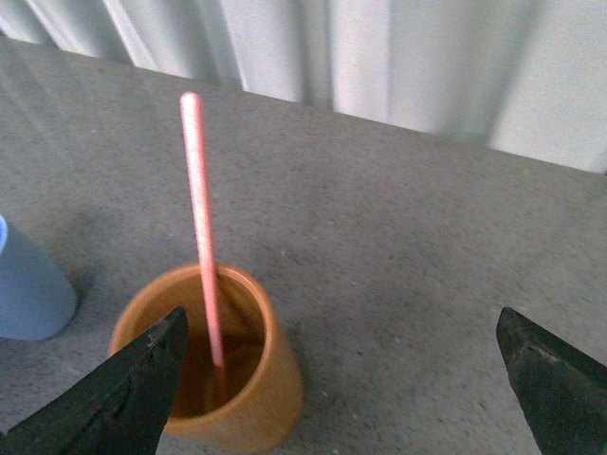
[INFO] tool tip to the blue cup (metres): 0.285
